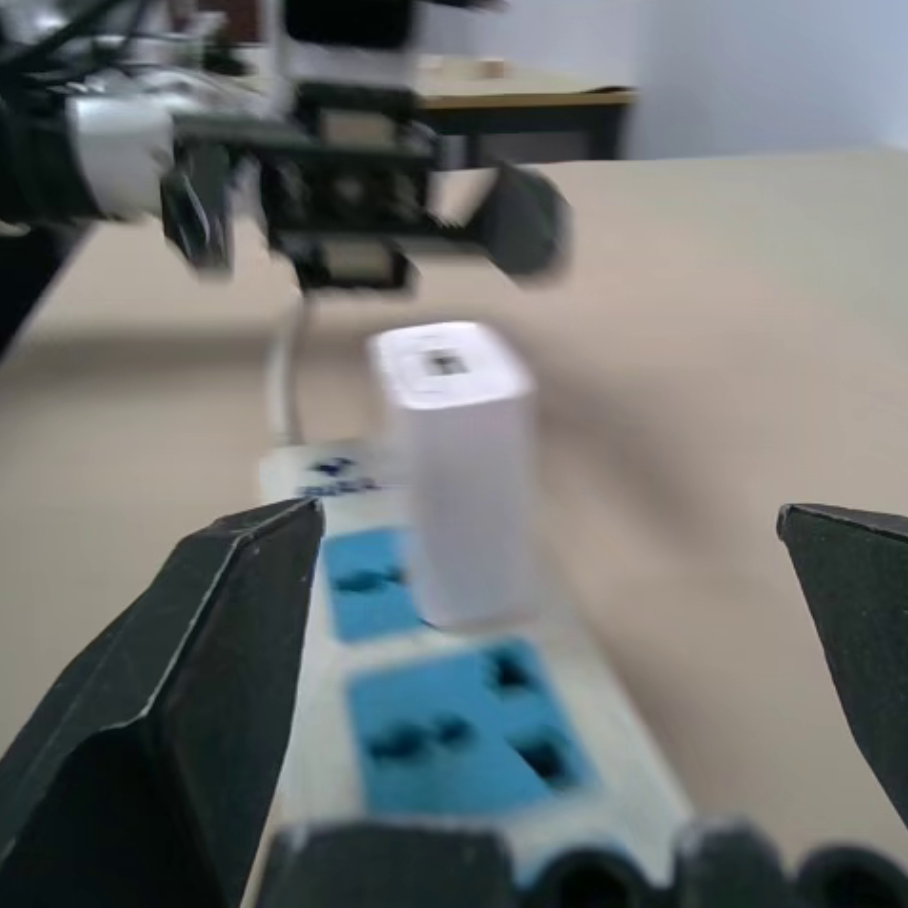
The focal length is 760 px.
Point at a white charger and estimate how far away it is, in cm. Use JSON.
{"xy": [454, 384], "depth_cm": 14.2}
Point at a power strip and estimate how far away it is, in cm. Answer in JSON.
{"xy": [506, 727], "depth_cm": 13.9}
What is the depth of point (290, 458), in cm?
25.9
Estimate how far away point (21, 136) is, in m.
0.283
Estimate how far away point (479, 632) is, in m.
0.158
